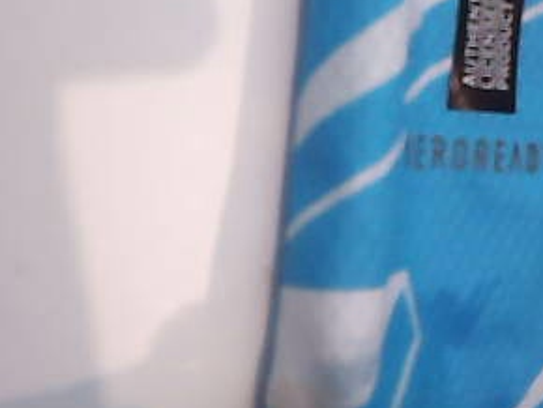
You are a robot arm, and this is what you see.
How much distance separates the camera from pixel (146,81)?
113 millimetres
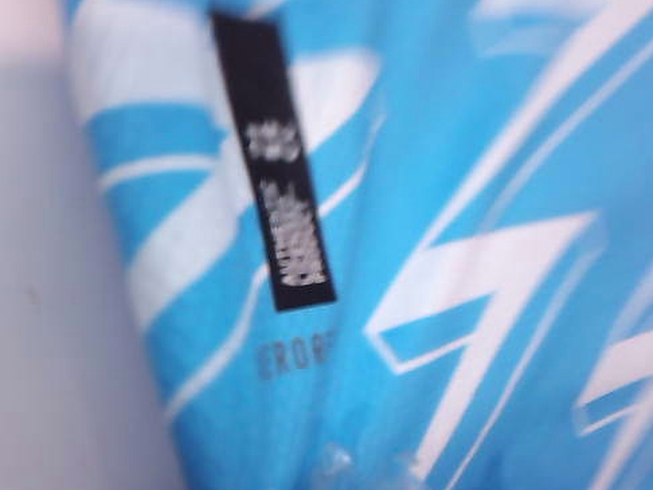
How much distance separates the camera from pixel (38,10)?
111 millimetres
